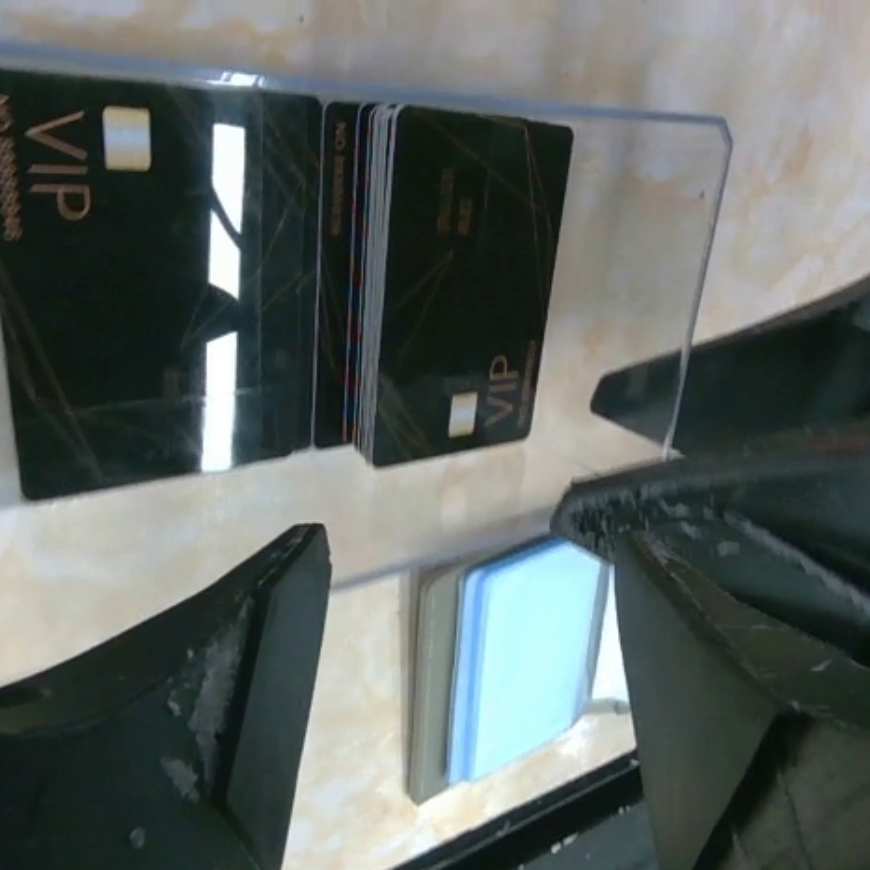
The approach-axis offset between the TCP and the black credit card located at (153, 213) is 6.4 cm.
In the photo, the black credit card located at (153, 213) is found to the left of the gripper.
